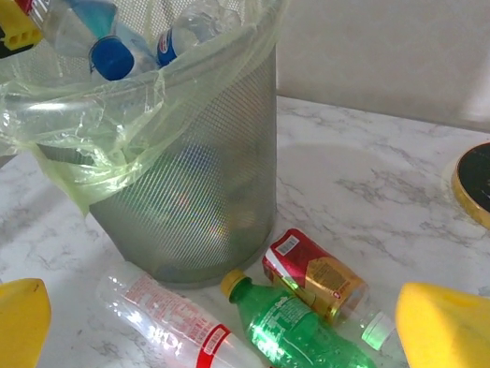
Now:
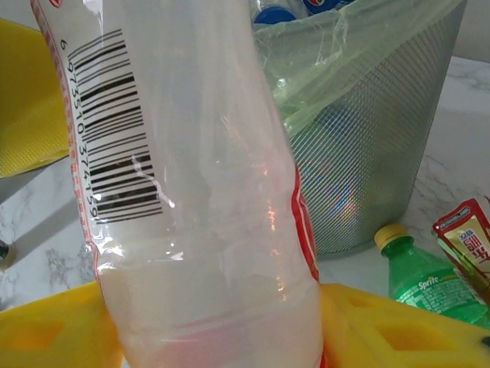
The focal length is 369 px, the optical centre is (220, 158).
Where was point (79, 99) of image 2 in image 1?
out of view
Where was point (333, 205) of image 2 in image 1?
[199, 233]
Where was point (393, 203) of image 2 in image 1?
[254, 226]
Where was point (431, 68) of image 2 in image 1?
[253, 111]
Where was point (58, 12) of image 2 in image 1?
out of view
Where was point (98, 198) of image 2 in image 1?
out of view
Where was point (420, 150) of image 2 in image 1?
[267, 178]
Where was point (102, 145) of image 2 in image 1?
out of view
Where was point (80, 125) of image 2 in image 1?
out of view
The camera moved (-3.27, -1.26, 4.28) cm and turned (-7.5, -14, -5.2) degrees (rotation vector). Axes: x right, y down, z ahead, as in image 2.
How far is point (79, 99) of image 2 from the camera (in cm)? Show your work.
In image 1: out of view, so can't triangulate
Estimated depth ≈ 6.9 cm
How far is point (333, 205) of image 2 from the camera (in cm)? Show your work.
In image 1: (199, 233)
Lens distortion: small
Without the rotation = (199, 233) rotated by (7.5, 14, 5.2) degrees = (285, 186)
Shift in x = 285 - 333 = -48 px
Pixels from centre = 285 - 220 = 65 px
Depth = (focal length * move right - pixels from centre * move ahead) / shift = (369 * (-3.27) - 65 * 4.28) / (-48) = (-1206.63 - 278.2) / (-48) = -1484.83 / (-48) = 30.9 cm
